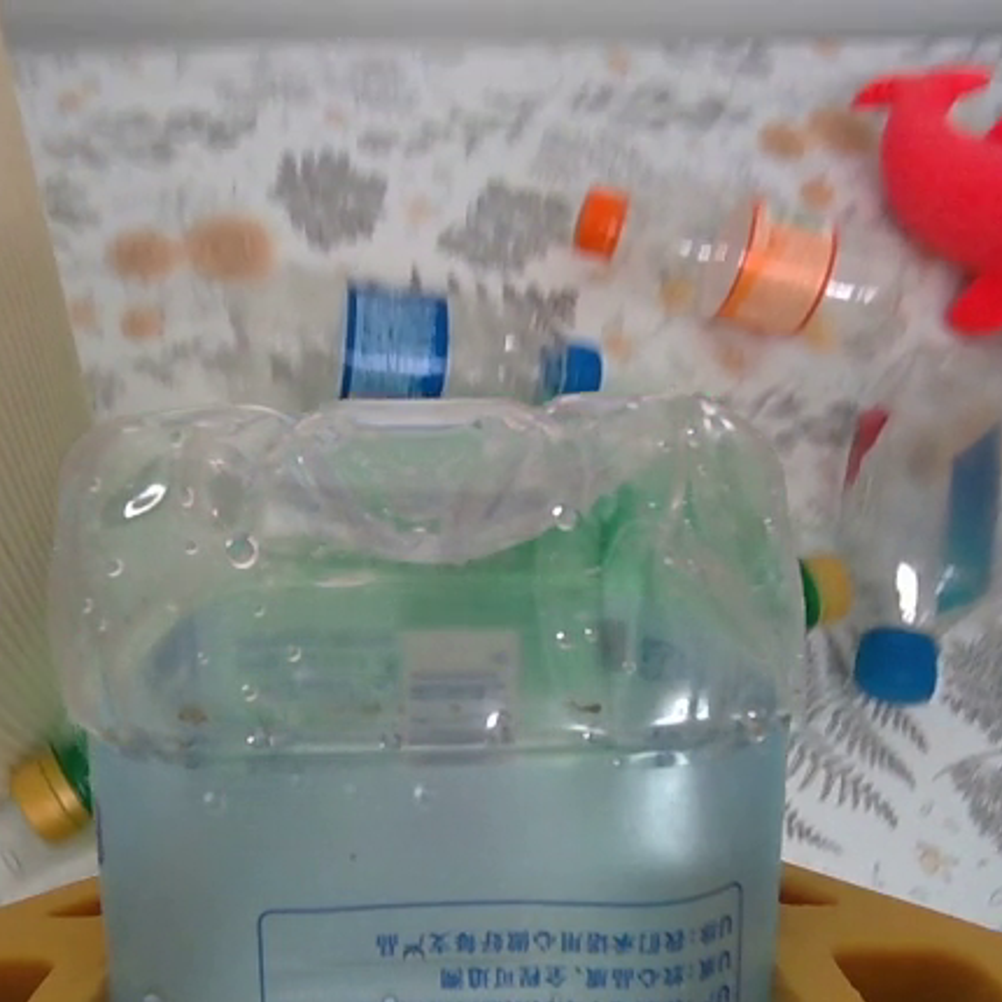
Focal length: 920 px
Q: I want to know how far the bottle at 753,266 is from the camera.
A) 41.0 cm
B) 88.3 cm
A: A) 41.0 cm
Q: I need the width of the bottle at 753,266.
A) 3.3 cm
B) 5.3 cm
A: B) 5.3 cm
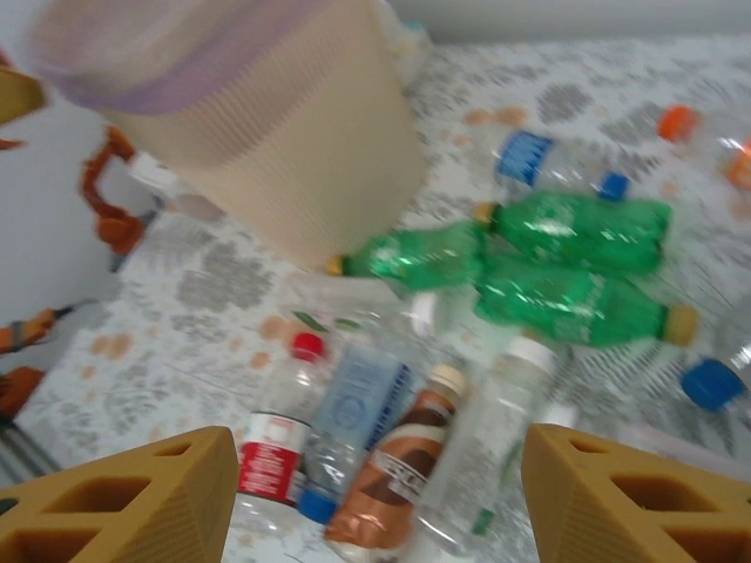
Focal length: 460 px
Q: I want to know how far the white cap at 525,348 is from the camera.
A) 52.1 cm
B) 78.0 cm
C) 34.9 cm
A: C) 34.9 cm
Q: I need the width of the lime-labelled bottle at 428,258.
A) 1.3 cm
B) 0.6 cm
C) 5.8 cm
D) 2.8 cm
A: C) 5.8 cm
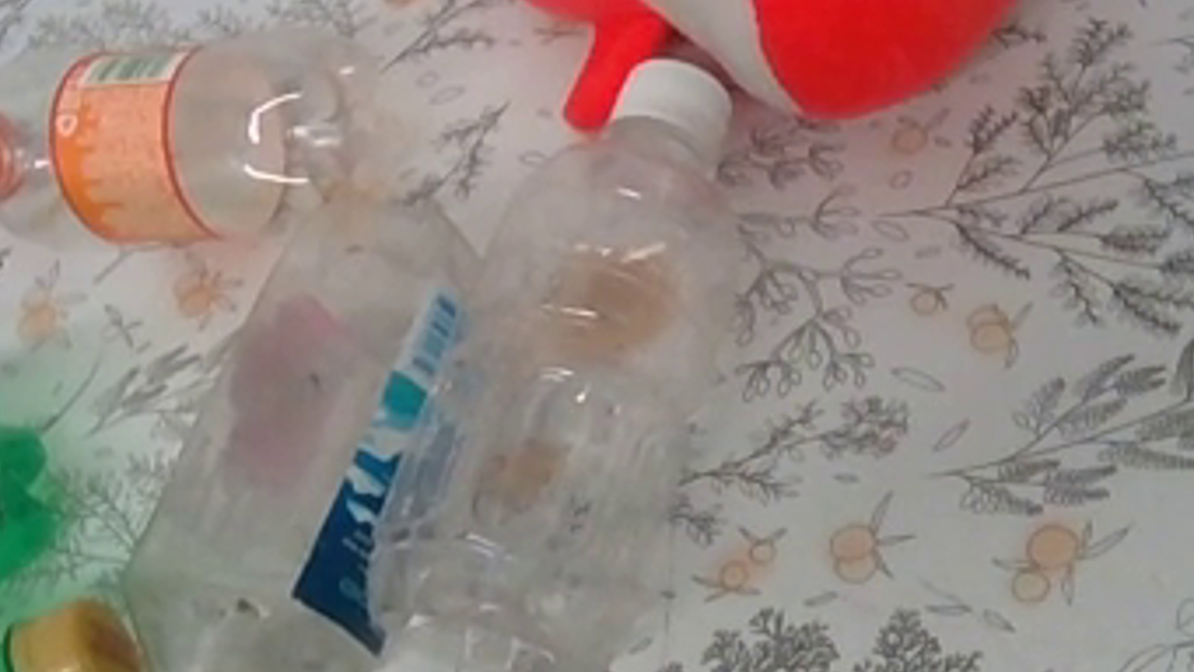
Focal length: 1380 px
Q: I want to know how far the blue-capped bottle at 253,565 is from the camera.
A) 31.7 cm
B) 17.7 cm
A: A) 31.7 cm
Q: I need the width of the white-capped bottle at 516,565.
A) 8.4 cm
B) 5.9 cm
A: B) 5.9 cm
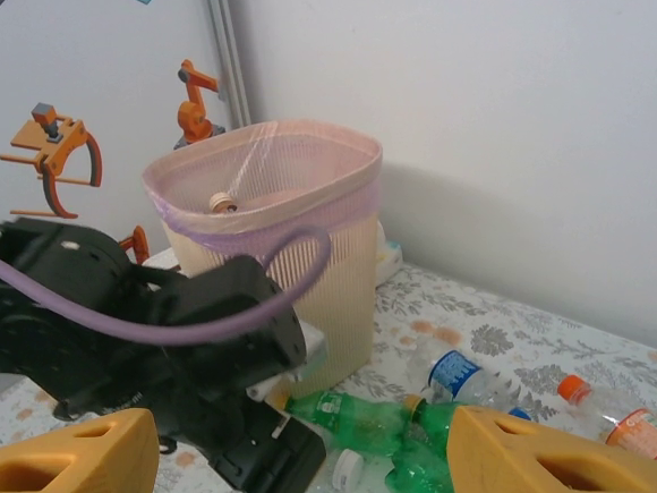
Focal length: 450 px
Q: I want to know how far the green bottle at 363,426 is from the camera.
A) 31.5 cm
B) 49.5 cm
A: B) 49.5 cm
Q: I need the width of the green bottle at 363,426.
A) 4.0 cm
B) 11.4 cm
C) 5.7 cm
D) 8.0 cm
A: C) 5.7 cm
